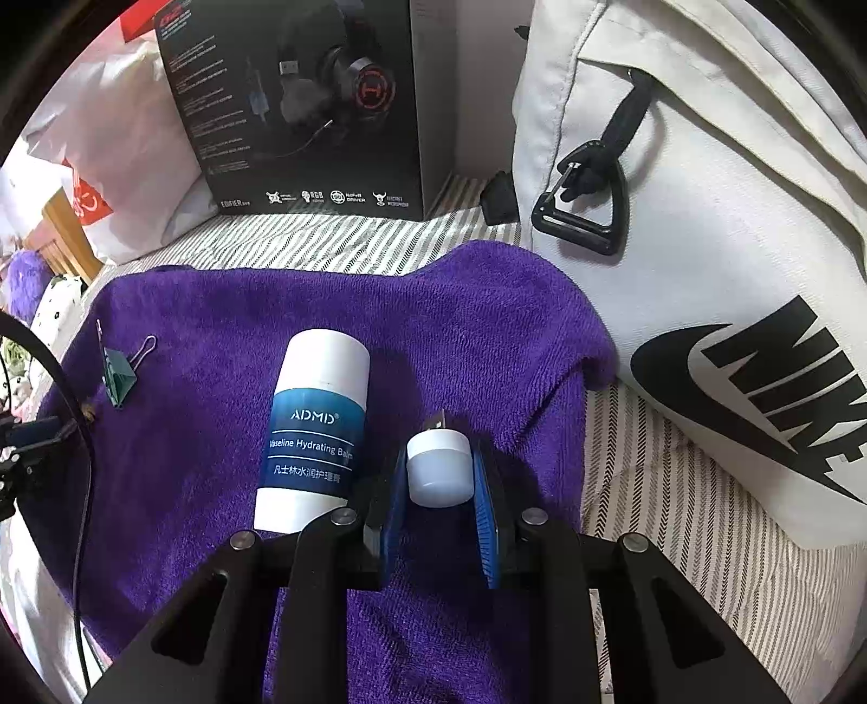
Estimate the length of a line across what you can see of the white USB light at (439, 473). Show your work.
Actual size ~ 2.8 cm
Edges: (437, 427), (442, 508)
Size in the image = sqrt((442 - 437)**2 + (508 - 427)**2) = 81 px
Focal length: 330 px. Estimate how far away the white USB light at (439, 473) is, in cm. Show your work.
Depth = focal length * actual size / size in the image = 330 * 2.8 / 81 = 11.4 cm
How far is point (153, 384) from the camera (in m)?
0.148
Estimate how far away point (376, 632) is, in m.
0.090
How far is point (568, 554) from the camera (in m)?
0.063
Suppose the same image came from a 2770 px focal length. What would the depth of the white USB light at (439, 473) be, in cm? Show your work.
Depth = focal length * actual size / size in the image = 2770 * 2.8 / 81 = 95.8 cm
